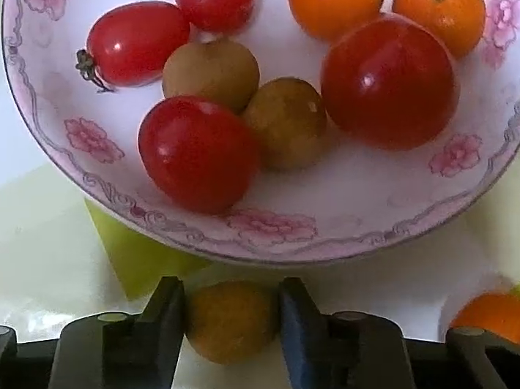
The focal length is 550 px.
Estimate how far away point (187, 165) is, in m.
0.14
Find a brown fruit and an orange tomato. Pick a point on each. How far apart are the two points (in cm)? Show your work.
Brown fruit: at (221, 71), depth ≈ 16.1 cm
Orange tomato: at (506, 315), depth ≈ 14.3 cm
Offset across the image ≈ 11.1 cm
Depth offset = 16.1 - 14.3 = 1.8 cm
Straight-line distance = √(offset across the image² + depth offset²) = √(11.1² + 1.8²) = 11.2 cm
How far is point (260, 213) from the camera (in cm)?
16.2
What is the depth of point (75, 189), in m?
0.18
